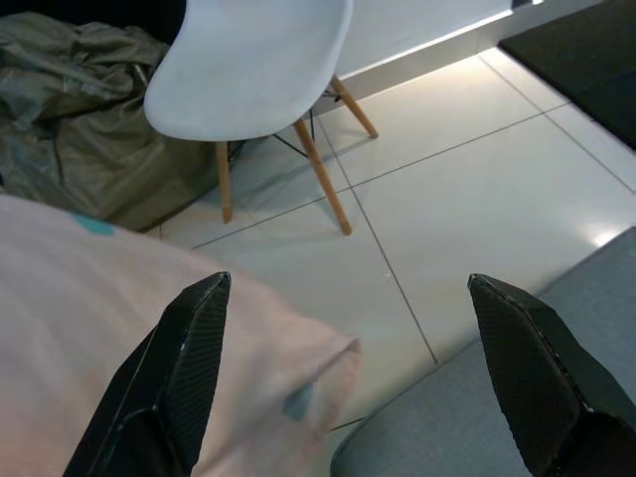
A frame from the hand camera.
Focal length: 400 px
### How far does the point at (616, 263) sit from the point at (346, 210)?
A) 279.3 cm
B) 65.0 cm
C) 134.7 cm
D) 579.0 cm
B

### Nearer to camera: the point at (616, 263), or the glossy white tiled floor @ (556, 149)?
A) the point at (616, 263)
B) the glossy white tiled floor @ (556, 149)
A

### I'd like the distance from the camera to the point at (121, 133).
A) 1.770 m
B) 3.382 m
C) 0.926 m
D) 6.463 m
C

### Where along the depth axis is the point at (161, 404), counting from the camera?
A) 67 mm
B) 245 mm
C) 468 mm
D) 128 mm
A

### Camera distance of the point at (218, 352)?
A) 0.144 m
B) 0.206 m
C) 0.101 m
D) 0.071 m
C

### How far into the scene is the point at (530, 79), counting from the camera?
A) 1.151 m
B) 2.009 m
A

